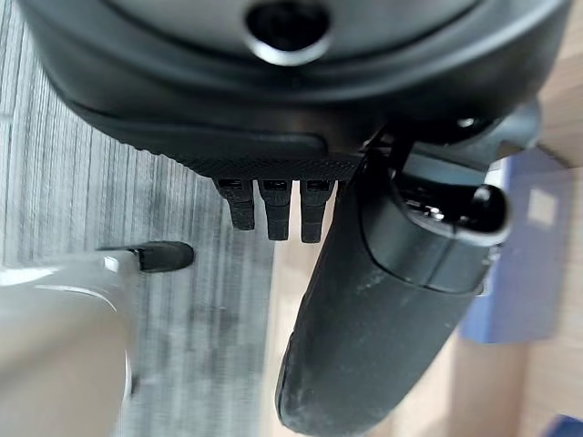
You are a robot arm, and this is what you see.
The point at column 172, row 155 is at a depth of 7 cm.
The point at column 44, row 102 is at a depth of 50 cm.
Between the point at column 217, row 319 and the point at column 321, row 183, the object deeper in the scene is the point at column 217, row 319.
